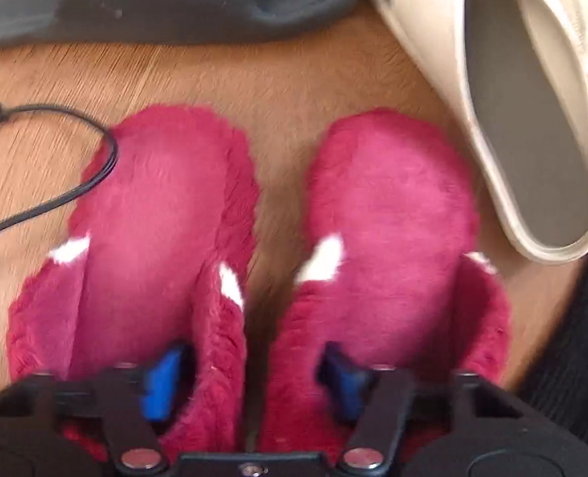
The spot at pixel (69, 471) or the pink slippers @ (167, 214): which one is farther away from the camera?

The pink slippers @ (167, 214).

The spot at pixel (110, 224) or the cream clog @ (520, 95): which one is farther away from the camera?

The cream clog @ (520, 95).

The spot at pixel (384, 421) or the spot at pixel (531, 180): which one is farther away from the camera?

The spot at pixel (531, 180).

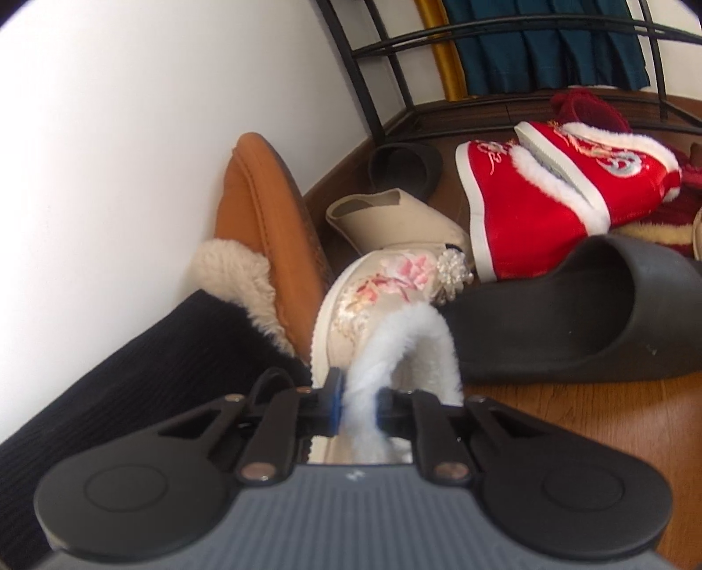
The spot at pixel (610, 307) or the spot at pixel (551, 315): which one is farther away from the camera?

The spot at pixel (551, 315).

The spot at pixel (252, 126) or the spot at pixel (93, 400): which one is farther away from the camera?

The spot at pixel (252, 126).

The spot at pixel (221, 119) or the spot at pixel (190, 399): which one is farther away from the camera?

The spot at pixel (221, 119).

